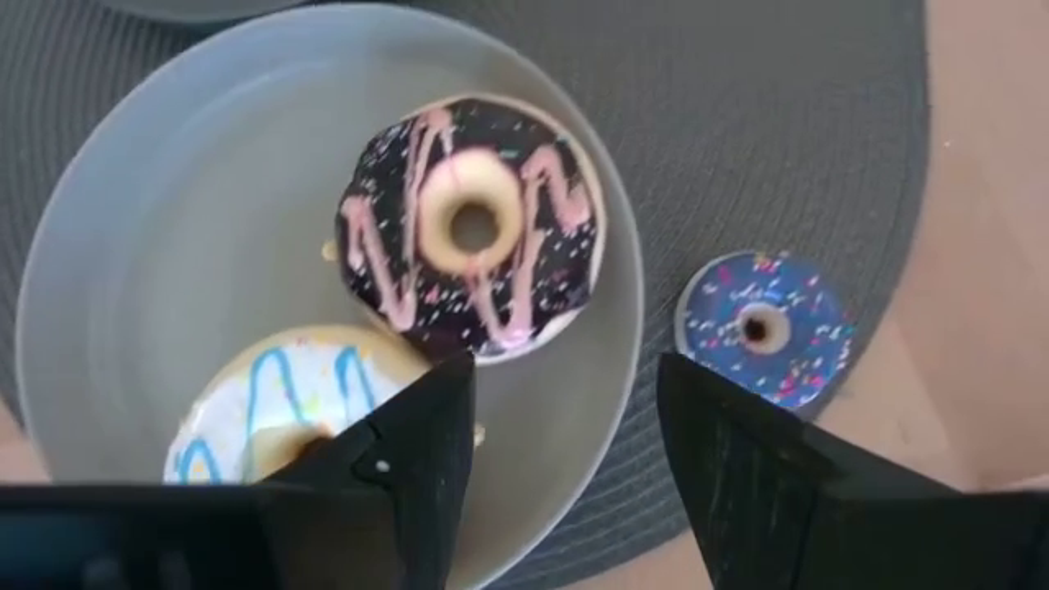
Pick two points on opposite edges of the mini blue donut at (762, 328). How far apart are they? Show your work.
Real span ~ 5.1 cm
Edges: (691, 280), (846, 364)
Span in pixels = sqrt((846 - 691)**2 + (364 - 280)**2) = 176 px
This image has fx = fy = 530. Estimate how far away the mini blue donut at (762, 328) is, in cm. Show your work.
Distance from the camera = focal length * real span / span in pixels = 530 * 5.1 / 176 = 15.4 cm
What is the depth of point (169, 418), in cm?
17.7
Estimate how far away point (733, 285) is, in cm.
15.9
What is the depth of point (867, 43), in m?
0.190
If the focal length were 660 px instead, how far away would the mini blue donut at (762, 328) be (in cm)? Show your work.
Distance from the camera = focal length * real span / span in pixels = 660 * 5.1 / 176 = 19.1 cm
